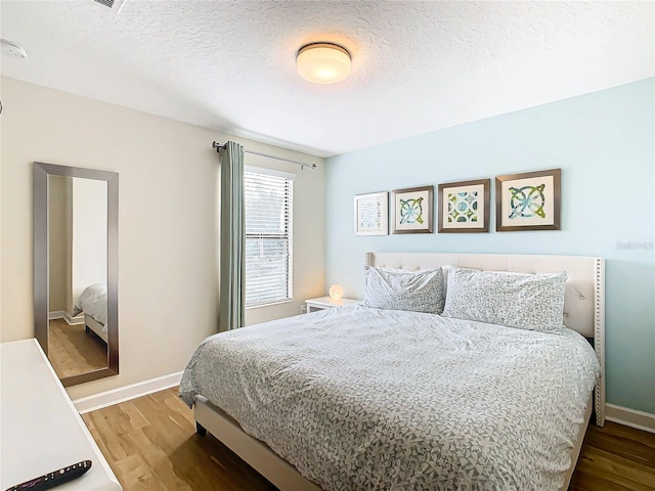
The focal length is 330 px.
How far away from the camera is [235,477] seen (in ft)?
6.10

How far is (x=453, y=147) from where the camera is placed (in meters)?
3.31

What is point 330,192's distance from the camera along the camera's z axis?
4527 millimetres

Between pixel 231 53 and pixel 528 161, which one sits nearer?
pixel 231 53

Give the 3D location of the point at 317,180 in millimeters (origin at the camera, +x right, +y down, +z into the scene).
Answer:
(-133, -886, 4488)

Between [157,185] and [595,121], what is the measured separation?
366 centimetres

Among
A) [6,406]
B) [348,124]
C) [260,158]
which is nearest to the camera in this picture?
[6,406]

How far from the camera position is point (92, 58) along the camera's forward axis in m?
2.06

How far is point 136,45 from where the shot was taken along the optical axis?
6.31 ft

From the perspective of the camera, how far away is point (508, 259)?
2.88 m

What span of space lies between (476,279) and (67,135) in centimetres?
339

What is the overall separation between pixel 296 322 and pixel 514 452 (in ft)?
5.61

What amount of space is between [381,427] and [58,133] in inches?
117

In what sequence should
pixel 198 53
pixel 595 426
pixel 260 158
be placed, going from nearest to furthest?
pixel 198 53 < pixel 595 426 < pixel 260 158

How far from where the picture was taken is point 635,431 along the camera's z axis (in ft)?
7.66

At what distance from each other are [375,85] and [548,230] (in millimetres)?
1860

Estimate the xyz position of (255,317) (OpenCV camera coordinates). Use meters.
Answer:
(-0.84, 0.84, 3.82)

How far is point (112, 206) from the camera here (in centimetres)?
273

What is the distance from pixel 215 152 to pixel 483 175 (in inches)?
105

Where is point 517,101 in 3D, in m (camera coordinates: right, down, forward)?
(1.56, -1.18, 2.70)

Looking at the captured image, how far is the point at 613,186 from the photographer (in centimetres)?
246
